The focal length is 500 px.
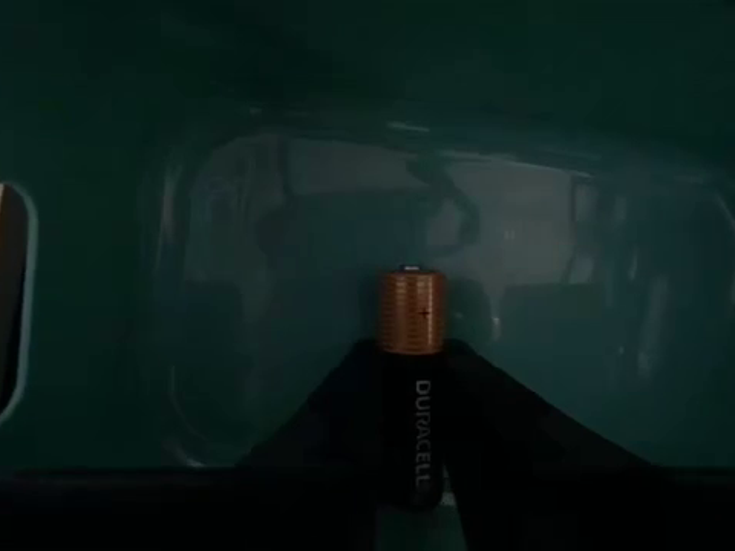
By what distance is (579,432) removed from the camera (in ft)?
0.217

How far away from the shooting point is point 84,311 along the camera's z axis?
8.9 centimetres

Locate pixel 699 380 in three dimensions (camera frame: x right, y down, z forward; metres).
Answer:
(0.077, 0.024, 0.115)

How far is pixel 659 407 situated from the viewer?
0.114 metres

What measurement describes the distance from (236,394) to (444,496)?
0.153 ft

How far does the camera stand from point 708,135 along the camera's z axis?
0.107 m

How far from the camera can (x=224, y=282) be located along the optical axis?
0.102m

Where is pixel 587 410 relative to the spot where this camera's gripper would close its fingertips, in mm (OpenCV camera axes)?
(42, 11, 3)

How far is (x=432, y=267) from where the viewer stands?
4.14 inches

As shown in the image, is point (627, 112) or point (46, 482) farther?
point (627, 112)

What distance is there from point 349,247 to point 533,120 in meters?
0.046

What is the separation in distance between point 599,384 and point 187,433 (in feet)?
0.299

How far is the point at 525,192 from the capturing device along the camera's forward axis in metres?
0.108

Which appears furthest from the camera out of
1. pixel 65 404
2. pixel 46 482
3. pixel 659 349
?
pixel 659 349

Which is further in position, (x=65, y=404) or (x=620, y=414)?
(x=620, y=414)

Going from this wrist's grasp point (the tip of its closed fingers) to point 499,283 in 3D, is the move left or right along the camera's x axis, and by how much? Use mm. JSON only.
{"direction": "right", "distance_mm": 20}

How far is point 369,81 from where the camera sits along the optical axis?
0.095 m

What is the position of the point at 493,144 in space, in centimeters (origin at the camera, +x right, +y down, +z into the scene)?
(2.6, -2.7, 10.4)

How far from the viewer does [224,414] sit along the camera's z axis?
10.3 cm

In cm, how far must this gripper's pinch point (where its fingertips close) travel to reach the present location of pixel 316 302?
2.5

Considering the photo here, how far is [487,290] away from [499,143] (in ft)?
0.101

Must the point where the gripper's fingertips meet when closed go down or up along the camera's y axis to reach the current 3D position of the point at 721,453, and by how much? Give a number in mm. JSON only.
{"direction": "down", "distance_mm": 22}

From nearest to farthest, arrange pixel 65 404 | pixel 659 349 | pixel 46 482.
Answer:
pixel 46 482 < pixel 65 404 < pixel 659 349

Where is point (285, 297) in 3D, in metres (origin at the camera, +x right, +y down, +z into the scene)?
(-0.017, 0.005, 0.103)

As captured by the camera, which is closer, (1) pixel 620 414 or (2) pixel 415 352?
(2) pixel 415 352

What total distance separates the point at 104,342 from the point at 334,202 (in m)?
0.052

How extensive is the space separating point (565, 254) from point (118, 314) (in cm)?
9.4
